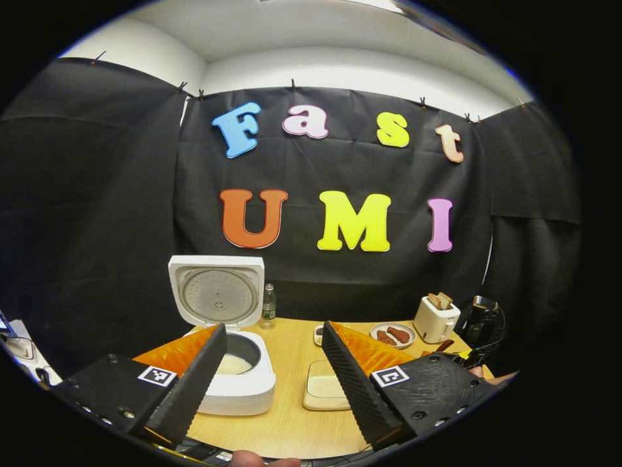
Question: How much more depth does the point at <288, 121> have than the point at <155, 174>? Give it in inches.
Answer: roughly 6.3 inches

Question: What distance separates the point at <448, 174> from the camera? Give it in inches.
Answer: roughly 33.2 inches

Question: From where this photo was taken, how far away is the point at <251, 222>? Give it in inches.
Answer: roughly 34.7 inches

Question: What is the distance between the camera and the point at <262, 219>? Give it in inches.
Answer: roughly 34.8 inches

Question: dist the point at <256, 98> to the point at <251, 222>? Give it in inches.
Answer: roughly 29.3 inches

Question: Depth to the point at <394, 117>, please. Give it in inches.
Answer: roughly 33.1 inches

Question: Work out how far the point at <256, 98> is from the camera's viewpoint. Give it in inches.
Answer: roughly 32.8 inches

